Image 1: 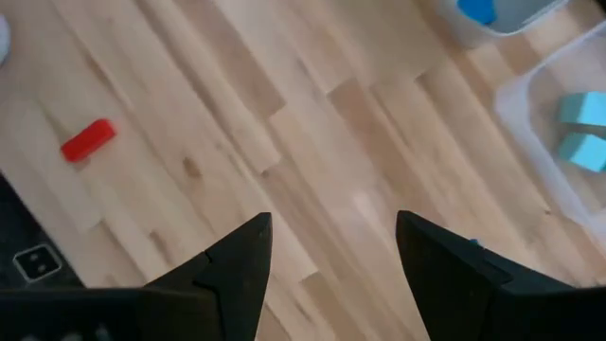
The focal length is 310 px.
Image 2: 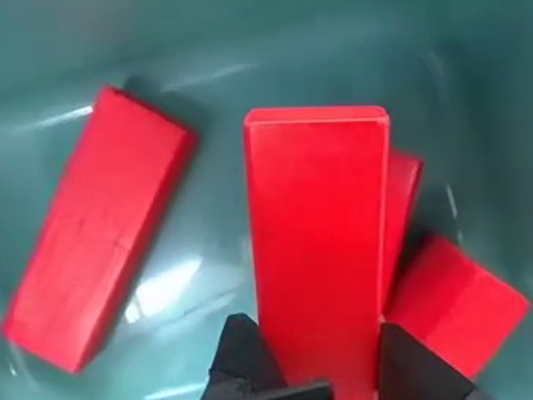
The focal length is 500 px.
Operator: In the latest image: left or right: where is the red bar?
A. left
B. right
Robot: A.
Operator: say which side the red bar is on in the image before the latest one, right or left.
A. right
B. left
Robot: B.
